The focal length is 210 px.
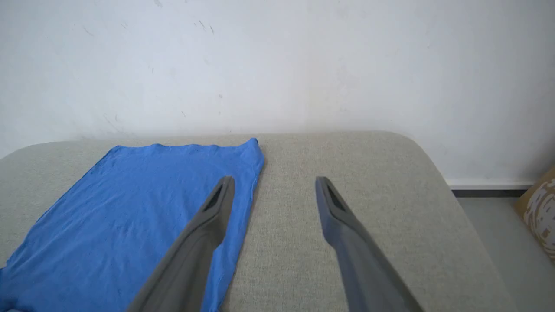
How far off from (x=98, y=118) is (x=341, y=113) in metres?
0.740

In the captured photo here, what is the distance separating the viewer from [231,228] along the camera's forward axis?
0.960ft

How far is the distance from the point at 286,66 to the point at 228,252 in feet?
1.308

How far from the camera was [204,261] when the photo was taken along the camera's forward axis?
7.1cm

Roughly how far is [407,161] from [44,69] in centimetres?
92.3

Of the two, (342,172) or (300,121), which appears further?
(300,121)

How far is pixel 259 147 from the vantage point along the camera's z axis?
0.435m

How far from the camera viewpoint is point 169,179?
37.7cm

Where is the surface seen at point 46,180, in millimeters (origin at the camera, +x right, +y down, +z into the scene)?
(-472, 54, 415)

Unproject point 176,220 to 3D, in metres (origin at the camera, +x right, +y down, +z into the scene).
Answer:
(-0.146, 0.097, 0.309)

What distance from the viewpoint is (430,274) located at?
0.240 meters

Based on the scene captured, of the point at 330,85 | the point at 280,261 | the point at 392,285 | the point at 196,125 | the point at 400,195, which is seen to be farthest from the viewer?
the point at 196,125

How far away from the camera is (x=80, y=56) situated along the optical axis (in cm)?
51.6

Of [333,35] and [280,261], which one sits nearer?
[280,261]

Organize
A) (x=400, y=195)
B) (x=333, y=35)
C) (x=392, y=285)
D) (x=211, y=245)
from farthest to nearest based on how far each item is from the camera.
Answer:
(x=333, y=35), (x=400, y=195), (x=211, y=245), (x=392, y=285)

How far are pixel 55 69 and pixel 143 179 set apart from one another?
1.587ft

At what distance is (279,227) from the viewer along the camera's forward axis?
0.291 metres

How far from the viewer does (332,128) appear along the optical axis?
58.2cm

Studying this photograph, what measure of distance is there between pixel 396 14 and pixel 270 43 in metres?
0.249

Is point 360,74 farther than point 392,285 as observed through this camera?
Yes

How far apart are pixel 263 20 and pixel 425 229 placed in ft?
1.505

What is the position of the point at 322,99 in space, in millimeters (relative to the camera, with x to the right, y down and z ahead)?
(115, -138, 527)

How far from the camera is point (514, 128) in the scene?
1.685 ft
